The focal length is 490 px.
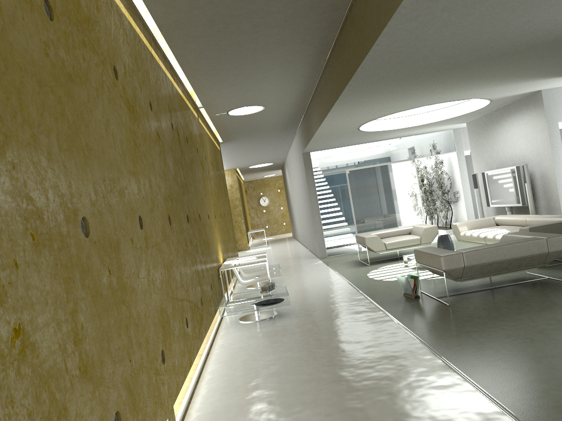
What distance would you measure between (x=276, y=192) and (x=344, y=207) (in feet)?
49.8

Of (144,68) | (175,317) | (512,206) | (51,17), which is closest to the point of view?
(51,17)

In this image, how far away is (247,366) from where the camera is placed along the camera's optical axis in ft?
14.8

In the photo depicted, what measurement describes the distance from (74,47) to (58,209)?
3.24 feet

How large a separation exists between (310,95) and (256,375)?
18.7 feet

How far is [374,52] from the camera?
4.59 metres

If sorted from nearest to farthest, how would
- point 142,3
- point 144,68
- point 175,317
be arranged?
point 175,317 < point 144,68 < point 142,3

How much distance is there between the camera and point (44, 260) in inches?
69.0

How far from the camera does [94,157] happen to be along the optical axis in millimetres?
2487

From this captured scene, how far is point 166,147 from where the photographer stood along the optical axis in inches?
182

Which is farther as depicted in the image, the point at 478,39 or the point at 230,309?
the point at 230,309

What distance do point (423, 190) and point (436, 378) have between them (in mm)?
10876

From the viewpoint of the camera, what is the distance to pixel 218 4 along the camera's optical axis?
4387mm

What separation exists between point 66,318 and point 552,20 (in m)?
4.78

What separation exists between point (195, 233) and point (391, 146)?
315 inches

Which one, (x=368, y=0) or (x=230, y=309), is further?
(x=230, y=309)

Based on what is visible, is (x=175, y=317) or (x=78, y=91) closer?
(x=78, y=91)

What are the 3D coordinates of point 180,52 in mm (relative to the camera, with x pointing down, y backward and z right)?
(-1767, -5430, -1124)

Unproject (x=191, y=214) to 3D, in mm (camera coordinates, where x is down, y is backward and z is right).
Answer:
(47, -5544, -1016)

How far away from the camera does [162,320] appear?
3359 mm

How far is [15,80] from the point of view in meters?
1.76

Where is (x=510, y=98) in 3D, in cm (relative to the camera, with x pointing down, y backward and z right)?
(-205, -893, 421)

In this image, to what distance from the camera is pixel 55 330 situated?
1.75 m
